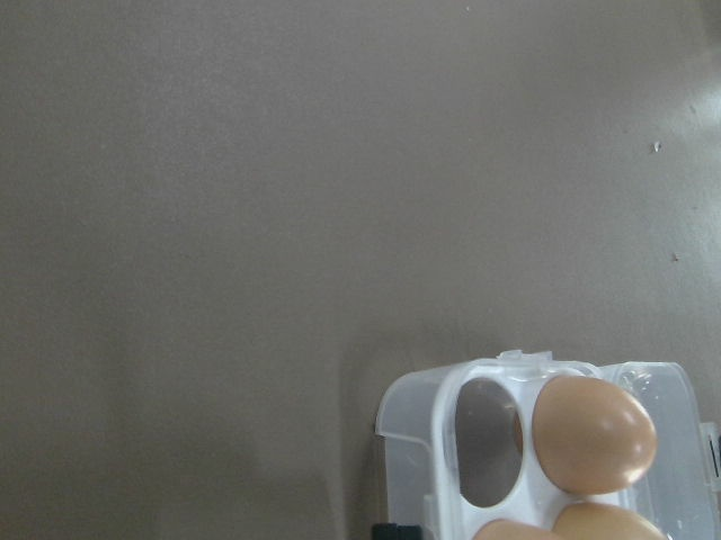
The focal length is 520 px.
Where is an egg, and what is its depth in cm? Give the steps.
Pixel: (594, 433)
Opposite edges: (594, 378), (594, 493)
Size in the image = 493 - 378 = 115 px
Physical size ≈ 4.0 cm
Depth = focal length * physical size / size in the image = 520 * 4.0 / 115 = 18.1 cm
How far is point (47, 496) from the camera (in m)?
0.126
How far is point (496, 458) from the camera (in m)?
0.207
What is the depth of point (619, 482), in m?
0.180
